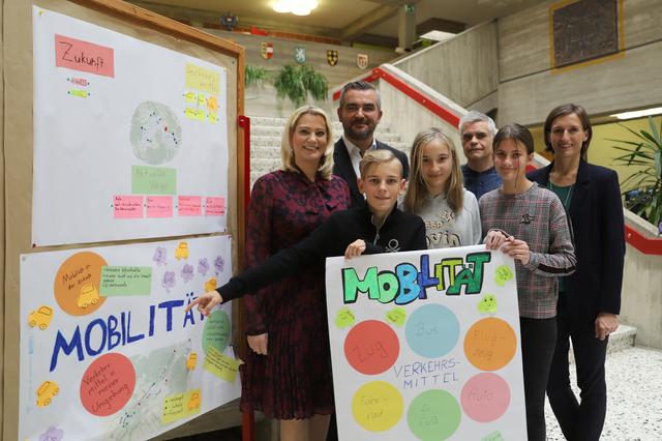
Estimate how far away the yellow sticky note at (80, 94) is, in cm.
160.5
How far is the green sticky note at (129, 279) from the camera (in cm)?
177.6
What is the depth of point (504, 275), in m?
1.900
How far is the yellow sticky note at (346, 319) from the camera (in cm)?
184.9
